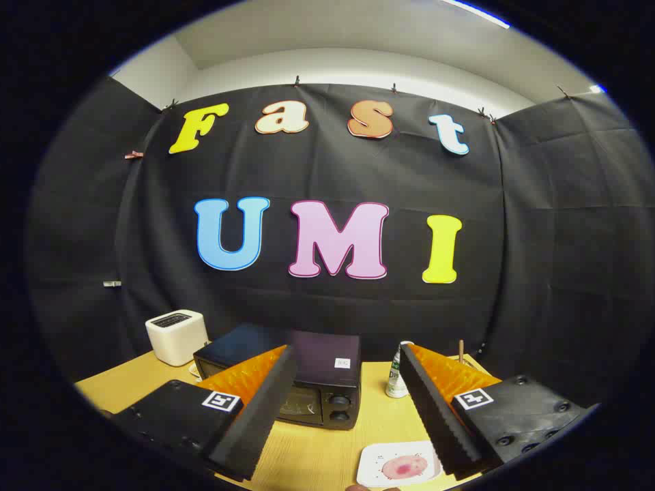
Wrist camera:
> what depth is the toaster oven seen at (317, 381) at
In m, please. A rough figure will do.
Approximately 0.30 m.
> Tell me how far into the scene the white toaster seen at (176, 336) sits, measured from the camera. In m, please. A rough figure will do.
Approximately 0.51 m.
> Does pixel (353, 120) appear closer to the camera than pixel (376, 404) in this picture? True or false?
False.
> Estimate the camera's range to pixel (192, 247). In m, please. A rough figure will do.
Approximately 0.81 m.
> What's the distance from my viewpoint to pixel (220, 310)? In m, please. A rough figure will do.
Approximately 0.80 m.
